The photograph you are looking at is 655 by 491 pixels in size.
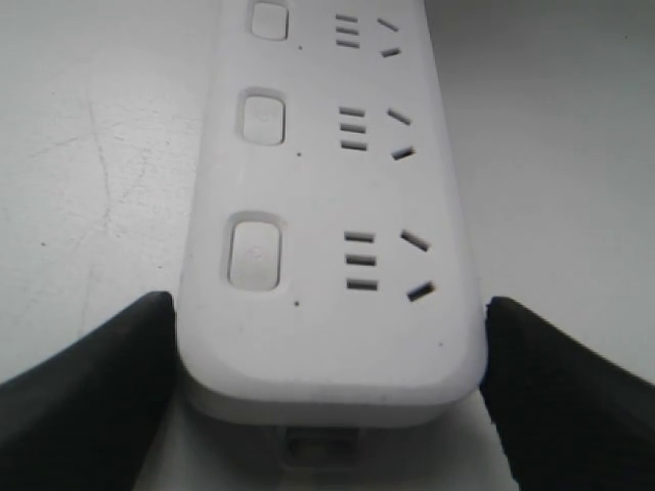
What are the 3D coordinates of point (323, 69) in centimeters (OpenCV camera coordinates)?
(0.0, -4.0, 13.1)

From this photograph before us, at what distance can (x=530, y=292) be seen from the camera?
154 millimetres

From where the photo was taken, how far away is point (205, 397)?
0.09 meters

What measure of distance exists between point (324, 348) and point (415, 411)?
0.02 metres

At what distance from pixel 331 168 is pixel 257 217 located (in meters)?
0.02

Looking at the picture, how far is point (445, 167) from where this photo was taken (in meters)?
0.12

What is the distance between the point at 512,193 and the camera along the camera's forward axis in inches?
6.77

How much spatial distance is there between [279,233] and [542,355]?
0.180 feet

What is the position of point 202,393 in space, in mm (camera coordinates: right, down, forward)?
(-23, 31, 92)

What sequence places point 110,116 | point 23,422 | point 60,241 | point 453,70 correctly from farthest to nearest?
point 453,70, point 110,116, point 60,241, point 23,422

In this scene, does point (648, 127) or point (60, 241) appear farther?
point (648, 127)

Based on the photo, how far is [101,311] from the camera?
0.12m

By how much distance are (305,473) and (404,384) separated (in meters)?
0.04

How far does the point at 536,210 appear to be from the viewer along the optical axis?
17.1 centimetres

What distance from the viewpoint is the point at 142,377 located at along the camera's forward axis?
97 mm

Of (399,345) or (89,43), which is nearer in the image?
(399,345)

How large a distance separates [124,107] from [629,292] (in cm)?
16.8

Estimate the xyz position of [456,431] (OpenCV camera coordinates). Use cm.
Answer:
(3.3, 5.2, 12.7)

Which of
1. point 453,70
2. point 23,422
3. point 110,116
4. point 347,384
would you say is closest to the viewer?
point 23,422

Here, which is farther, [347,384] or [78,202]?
[78,202]

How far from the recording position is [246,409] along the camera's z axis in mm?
92

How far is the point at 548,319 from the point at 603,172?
0.07m

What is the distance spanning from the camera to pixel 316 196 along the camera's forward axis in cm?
11.0
